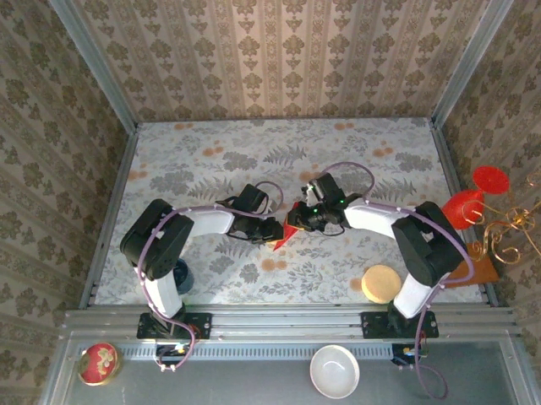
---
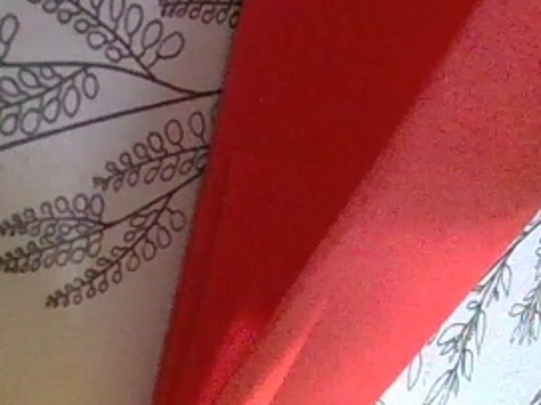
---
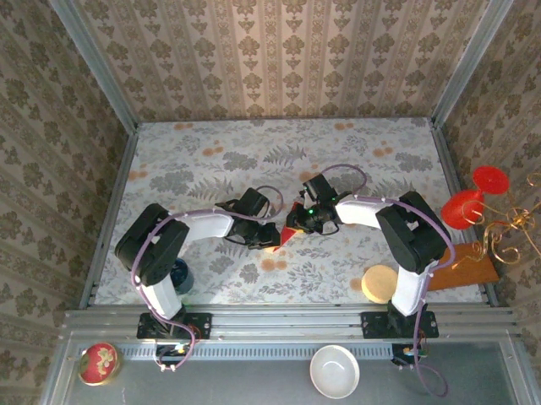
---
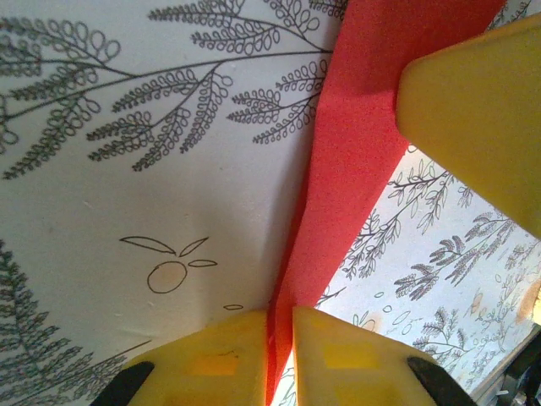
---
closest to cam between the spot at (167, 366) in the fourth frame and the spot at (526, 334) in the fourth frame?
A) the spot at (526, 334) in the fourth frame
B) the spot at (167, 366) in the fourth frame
B
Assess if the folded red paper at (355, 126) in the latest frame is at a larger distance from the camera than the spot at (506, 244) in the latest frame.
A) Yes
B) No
B
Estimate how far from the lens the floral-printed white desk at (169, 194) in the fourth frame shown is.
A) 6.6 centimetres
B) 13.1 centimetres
A
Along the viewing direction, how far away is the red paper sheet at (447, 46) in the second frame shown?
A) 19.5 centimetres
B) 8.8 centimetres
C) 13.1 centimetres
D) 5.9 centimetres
B
